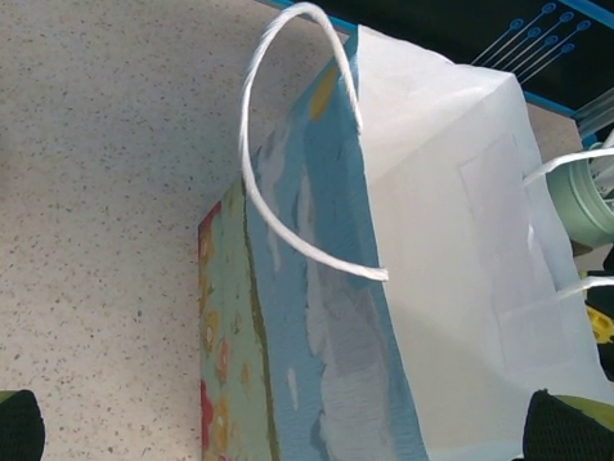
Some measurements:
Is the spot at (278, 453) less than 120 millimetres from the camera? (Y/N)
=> N
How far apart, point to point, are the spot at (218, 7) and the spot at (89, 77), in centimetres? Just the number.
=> 19.5
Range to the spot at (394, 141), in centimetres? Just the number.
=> 33.3
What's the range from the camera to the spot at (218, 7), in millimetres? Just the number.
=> 584
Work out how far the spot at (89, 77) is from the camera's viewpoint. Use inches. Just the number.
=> 18.4
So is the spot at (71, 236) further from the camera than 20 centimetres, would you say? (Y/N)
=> Y
